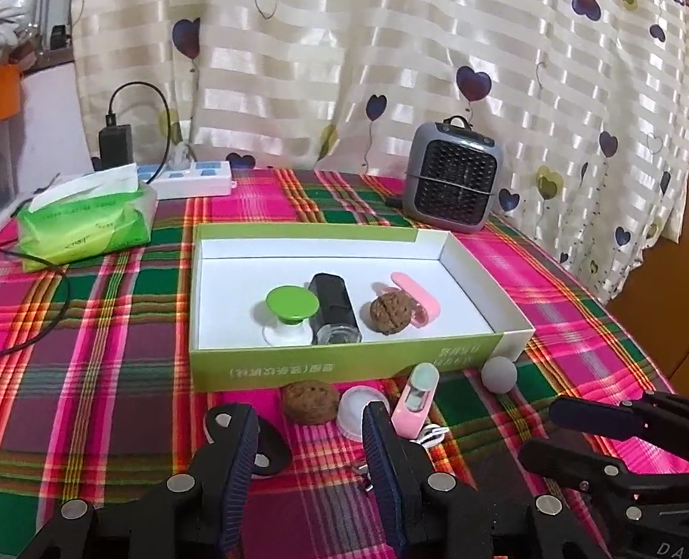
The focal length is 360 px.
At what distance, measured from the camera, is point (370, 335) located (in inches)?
10.23

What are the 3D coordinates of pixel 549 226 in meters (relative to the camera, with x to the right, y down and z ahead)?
(0.478, -0.134, 0.746)

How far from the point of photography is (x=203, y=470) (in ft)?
0.254

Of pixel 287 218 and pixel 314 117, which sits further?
pixel 314 117

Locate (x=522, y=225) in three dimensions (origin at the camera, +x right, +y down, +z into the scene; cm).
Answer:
(38.1, -12.3, 71.1)

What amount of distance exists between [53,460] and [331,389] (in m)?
0.161

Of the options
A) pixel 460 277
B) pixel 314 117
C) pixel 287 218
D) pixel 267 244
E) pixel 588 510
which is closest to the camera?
pixel 588 510

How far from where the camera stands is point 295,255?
0.326 metres

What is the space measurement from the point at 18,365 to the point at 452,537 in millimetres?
267

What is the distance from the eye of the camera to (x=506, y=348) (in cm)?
25.1

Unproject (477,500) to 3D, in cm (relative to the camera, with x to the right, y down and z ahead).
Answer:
(3.1, 4.8, 6.7)

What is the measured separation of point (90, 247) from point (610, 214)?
3.454 ft

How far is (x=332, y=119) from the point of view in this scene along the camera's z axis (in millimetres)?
529

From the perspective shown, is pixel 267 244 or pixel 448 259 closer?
pixel 267 244

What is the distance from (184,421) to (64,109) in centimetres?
51.6

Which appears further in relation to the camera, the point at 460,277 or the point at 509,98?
the point at 509,98

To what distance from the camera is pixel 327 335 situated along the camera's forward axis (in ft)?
0.749

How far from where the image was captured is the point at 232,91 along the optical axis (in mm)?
445

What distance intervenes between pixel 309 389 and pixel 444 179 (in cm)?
33.8

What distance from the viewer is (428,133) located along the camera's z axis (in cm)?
41.0

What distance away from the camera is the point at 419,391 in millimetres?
199

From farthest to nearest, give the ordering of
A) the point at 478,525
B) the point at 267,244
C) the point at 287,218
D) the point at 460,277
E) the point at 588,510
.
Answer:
1. the point at 287,218
2. the point at 460,277
3. the point at 267,244
4. the point at 588,510
5. the point at 478,525

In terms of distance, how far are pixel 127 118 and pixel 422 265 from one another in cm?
44.4
